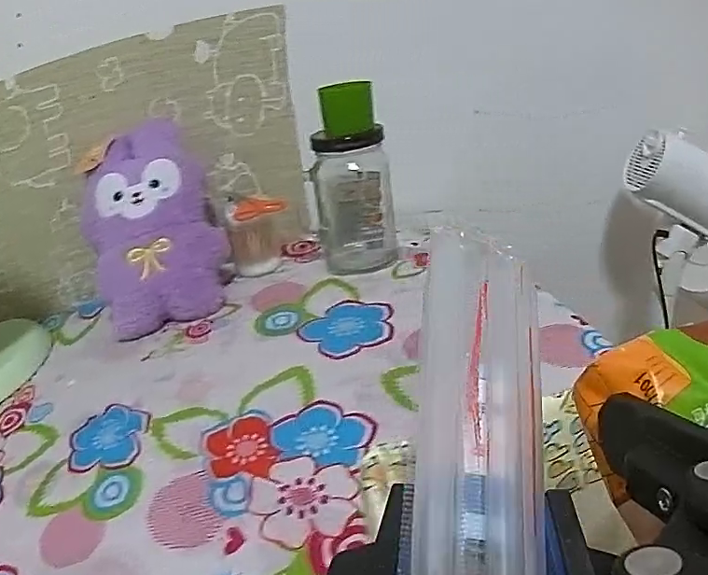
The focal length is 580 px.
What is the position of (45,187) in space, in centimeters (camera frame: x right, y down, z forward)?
(-36.2, -12.2, 59.1)

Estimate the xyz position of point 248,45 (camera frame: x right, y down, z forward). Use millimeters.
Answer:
(-128, -271, 600)

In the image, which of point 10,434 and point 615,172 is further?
point 615,172

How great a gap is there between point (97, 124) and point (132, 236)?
0.166 metres

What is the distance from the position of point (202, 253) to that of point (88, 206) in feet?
0.460

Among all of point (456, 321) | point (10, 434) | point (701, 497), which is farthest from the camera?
point (10, 434)

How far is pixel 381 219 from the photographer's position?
1.843 feet

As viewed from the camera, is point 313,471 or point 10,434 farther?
point 10,434

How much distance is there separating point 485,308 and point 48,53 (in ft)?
2.044

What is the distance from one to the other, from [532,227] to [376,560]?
29.67 inches

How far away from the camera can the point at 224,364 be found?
1.545 feet

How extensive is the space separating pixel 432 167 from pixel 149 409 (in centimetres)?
45.6

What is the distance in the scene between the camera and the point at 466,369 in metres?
0.108

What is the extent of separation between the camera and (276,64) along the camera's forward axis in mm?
618

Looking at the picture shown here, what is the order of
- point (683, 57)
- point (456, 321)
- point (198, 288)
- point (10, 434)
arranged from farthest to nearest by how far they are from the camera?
point (683, 57), point (198, 288), point (10, 434), point (456, 321)

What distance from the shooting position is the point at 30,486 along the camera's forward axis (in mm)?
367

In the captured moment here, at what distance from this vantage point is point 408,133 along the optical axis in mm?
689

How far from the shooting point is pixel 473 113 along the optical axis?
700 mm

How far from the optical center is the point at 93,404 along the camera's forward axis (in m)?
0.451

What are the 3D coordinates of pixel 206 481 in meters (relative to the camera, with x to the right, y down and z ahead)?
(-0.099, 0.120, 0.347)

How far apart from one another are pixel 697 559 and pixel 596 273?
0.868 meters

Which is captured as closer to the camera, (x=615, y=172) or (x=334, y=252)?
(x=334, y=252)

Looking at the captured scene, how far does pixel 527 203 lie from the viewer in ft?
2.525
